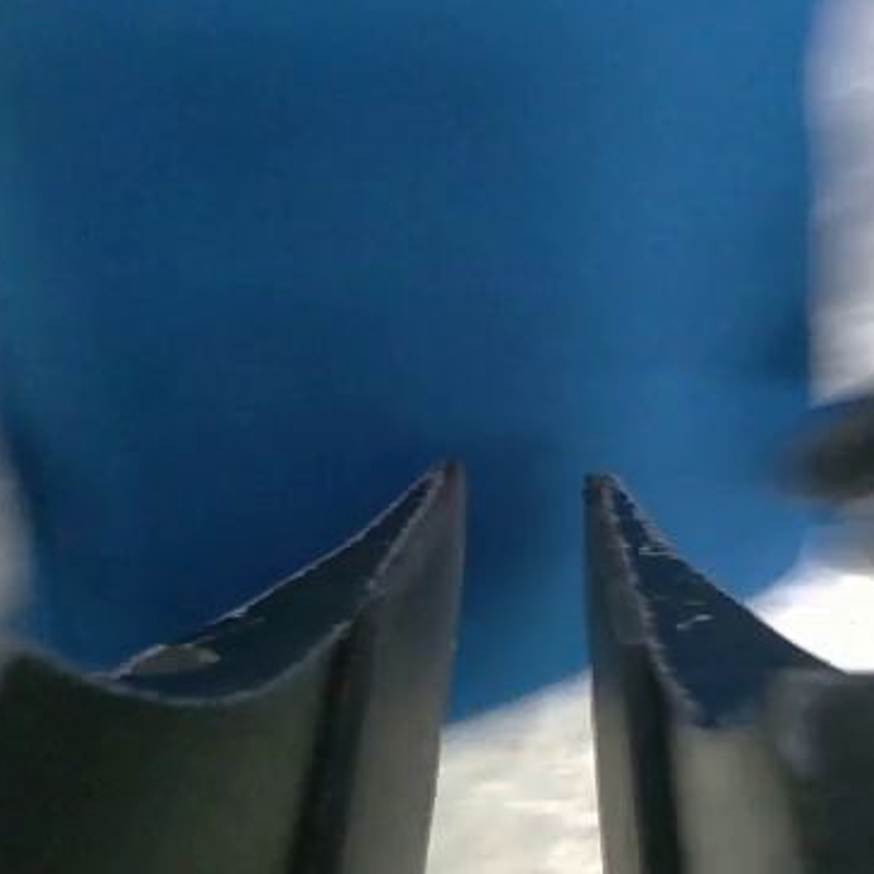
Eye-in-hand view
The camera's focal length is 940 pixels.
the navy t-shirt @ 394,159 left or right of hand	left
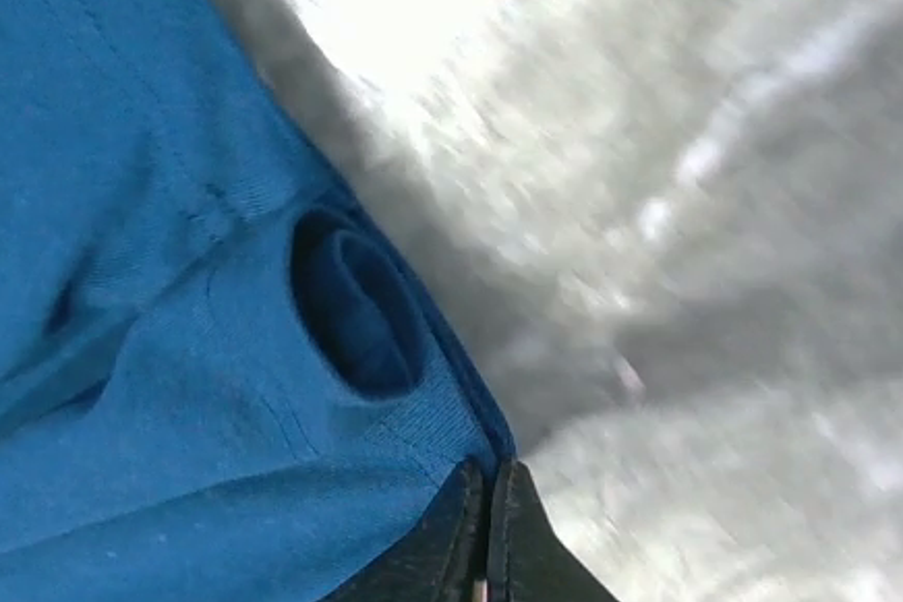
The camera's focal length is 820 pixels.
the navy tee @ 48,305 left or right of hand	left
